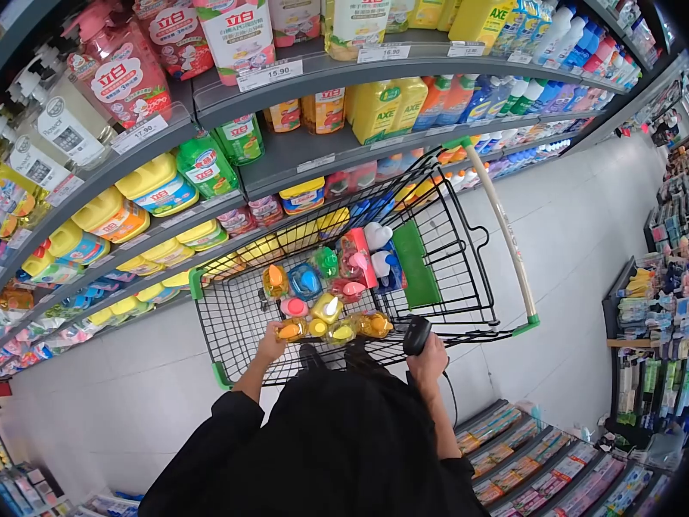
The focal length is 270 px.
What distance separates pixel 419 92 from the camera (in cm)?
51.8

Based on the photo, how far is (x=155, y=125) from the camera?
28.1cm

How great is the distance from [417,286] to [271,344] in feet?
1.55

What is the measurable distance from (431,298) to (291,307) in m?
0.42

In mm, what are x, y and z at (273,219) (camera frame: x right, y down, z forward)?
(-257, -142, 929)

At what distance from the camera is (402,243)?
843 mm

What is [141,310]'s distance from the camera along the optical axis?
112.4 centimetres

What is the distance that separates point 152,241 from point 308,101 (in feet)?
1.87

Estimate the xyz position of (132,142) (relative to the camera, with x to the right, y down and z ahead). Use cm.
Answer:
(-32.2, -17.7, 27.9)

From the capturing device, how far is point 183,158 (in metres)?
0.44

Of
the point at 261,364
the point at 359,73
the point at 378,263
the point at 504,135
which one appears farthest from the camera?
the point at 504,135

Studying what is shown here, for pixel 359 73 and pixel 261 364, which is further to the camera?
pixel 261 364

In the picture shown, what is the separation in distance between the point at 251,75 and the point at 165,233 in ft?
1.68

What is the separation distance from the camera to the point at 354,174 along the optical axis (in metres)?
0.89

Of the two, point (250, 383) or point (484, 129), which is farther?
point (484, 129)

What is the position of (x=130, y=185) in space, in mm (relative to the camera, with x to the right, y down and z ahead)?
(-458, -157, 416)

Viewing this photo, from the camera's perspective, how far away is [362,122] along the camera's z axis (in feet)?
1.99

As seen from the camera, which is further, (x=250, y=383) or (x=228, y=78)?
(x=250, y=383)

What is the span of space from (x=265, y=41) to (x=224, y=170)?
0.32m

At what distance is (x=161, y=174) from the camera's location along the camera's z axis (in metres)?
0.44

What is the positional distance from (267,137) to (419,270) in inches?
23.22

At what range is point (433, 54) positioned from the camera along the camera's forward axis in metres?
0.37

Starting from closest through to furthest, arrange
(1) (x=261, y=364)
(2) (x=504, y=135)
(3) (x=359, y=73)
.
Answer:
(3) (x=359, y=73), (1) (x=261, y=364), (2) (x=504, y=135)
